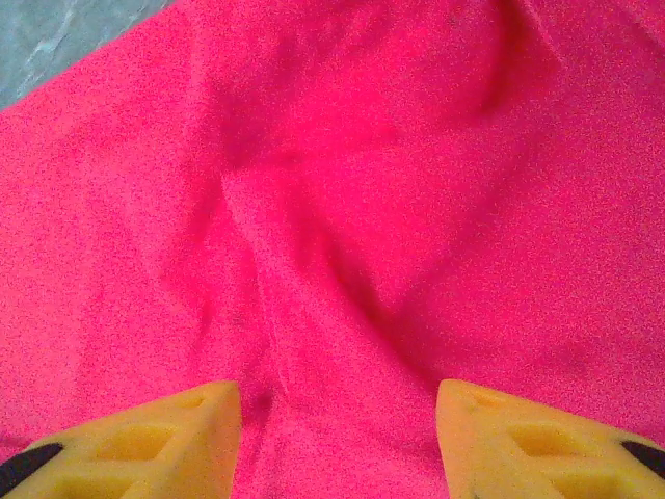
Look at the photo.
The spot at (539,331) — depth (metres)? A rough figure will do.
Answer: Roughly 0.14 m.
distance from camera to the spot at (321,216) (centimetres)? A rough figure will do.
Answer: Roughly 16 cm.
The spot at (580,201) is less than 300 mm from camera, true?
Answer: Yes.
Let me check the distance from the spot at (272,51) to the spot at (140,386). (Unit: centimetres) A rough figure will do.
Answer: Roughly 20 cm.
